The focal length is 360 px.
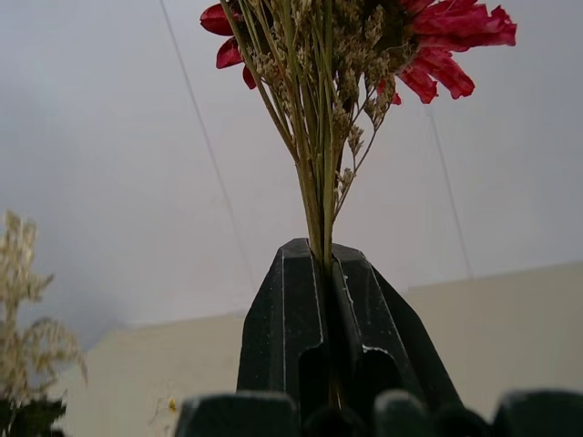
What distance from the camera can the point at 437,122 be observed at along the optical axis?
0.53m

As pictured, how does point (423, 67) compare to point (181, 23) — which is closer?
point (423, 67)

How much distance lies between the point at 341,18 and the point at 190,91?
2.117ft

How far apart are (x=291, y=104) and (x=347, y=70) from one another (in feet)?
0.06

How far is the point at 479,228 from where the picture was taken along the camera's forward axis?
55.0cm

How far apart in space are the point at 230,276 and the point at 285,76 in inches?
27.45

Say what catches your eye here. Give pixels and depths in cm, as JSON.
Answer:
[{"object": "red flower", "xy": [455, 27], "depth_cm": 9.7}]

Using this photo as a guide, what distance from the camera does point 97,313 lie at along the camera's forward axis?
918 millimetres

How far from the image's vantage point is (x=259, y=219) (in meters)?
0.70

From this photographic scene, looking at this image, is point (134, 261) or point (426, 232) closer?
point (426, 232)

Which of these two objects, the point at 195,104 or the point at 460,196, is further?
the point at 195,104

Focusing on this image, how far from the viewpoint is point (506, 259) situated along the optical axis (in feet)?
1.80

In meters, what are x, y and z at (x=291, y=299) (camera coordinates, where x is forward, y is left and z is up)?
(0.067, -0.001, -0.015)

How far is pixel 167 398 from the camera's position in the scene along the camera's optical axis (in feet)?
1.71

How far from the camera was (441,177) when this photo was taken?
550 mm

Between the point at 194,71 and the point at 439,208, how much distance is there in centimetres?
48.9

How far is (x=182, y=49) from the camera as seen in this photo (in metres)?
0.65

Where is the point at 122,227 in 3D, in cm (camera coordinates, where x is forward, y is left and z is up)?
(81.7, 37.4, -2.0)
